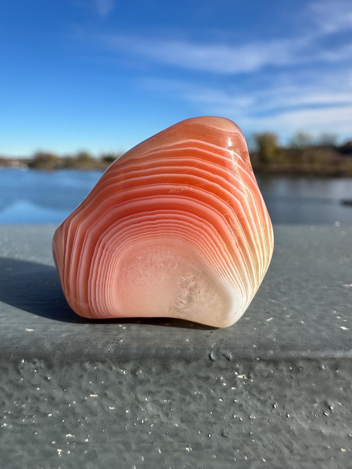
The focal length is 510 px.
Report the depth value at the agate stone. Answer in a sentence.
The agate stone has a depth from the camera of 0.11 m.

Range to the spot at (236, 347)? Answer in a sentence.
The distance between the lens and the spot at (236, 347) is 0.10 m.

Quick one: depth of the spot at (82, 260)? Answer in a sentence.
Relative to the camera, the spot at (82, 260) sits at a depth of 0.11 m.

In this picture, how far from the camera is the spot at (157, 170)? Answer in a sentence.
From the viewpoint of this photo, the spot at (157, 170) is 0.11 m away.

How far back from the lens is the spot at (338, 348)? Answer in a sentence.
The spot at (338, 348) lies at roughly 0.10 m from the camera.

